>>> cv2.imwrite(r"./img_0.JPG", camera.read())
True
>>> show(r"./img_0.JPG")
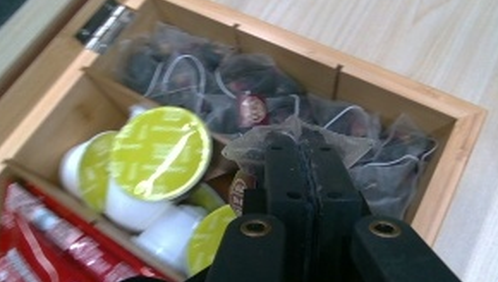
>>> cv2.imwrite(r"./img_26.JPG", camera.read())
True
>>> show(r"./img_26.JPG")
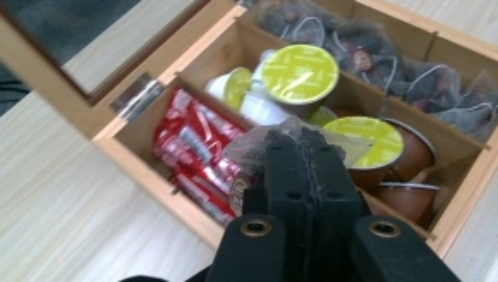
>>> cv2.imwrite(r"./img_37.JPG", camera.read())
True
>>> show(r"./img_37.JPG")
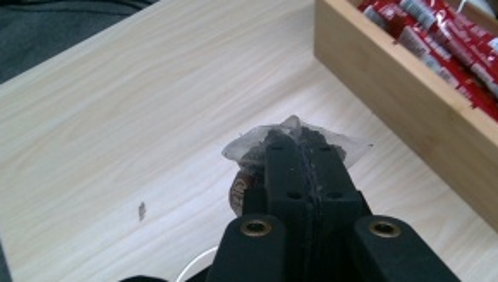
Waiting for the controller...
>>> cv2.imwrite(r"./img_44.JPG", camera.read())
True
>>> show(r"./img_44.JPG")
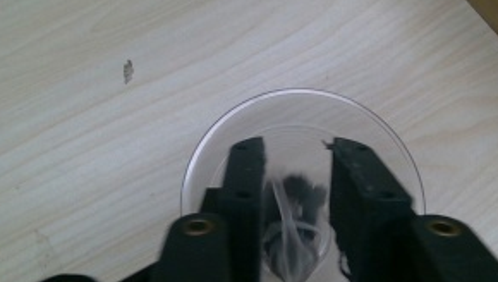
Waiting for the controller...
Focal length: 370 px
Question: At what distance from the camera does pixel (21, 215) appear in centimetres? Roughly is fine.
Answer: 21 centimetres

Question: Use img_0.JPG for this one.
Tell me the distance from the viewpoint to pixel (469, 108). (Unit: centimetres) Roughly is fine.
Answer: 19 centimetres

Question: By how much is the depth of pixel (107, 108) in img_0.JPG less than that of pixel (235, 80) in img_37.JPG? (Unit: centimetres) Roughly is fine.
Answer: 10 centimetres

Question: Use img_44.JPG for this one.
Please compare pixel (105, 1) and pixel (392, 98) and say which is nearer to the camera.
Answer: pixel (392, 98)

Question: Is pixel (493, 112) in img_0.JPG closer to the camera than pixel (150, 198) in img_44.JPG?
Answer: no

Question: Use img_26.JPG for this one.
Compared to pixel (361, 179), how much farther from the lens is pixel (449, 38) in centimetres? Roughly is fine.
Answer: 4 centimetres

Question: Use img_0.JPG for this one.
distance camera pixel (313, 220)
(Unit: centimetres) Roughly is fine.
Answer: 8 centimetres

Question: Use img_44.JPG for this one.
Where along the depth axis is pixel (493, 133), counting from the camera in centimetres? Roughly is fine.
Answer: 21 centimetres

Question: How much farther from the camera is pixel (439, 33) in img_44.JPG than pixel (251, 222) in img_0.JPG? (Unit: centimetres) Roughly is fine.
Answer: 16 centimetres

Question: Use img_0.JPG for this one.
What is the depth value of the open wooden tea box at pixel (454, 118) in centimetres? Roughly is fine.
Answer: 19 centimetres

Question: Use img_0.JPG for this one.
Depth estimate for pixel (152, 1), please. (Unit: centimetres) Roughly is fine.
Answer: 26 centimetres

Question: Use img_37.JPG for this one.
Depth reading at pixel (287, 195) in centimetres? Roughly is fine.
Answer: 8 centimetres

